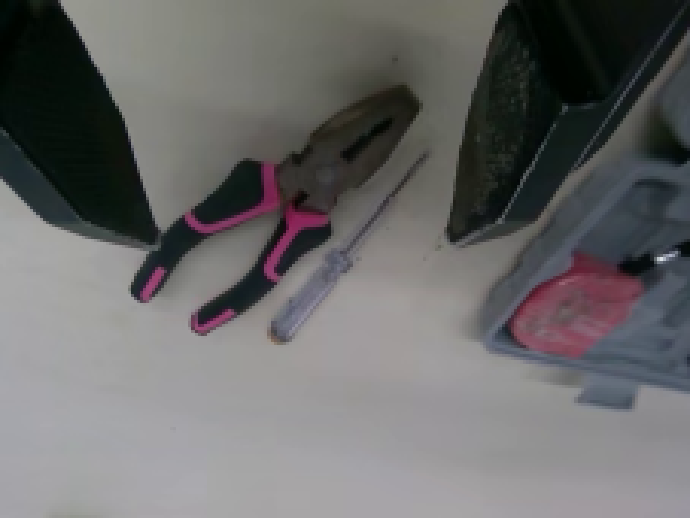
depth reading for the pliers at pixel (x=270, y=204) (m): 0.168
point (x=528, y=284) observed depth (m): 0.207
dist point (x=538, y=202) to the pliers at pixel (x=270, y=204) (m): 0.117
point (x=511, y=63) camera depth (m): 0.065
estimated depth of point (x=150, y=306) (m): 0.231
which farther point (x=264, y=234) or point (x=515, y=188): point (x=264, y=234)
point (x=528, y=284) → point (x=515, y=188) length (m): 0.157
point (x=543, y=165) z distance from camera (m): 0.061
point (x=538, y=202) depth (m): 0.069
